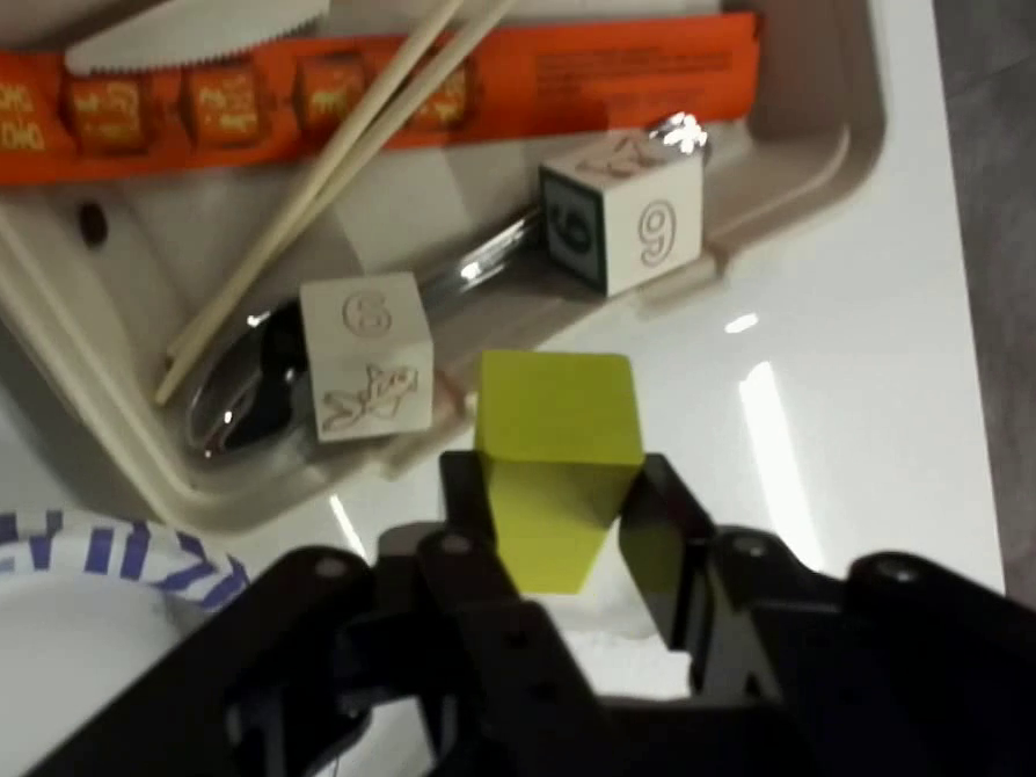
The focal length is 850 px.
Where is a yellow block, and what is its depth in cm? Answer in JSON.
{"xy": [556, 404], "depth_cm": 16.2}
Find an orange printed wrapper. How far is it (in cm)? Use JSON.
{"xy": [21, 125], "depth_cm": 18.8}
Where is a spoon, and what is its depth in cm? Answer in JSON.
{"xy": [247, 409], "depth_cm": 22.1}
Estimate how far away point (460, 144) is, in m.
0.229
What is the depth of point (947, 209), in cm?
28.5
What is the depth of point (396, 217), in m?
0.232
